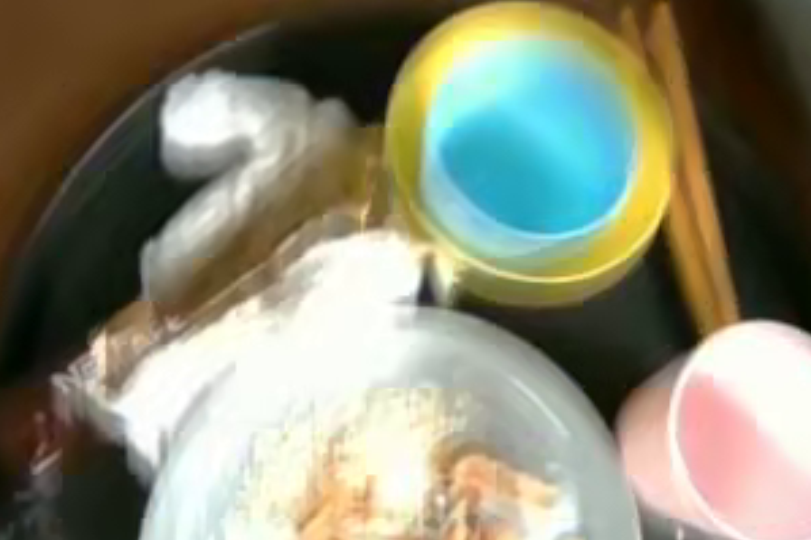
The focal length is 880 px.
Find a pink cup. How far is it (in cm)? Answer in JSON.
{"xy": [741, 424], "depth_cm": 34.2}
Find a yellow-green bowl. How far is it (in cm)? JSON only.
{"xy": [541, 283], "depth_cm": 33.3}
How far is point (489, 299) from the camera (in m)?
0.38
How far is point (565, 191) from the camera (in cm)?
33.6
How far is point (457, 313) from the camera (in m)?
0.36
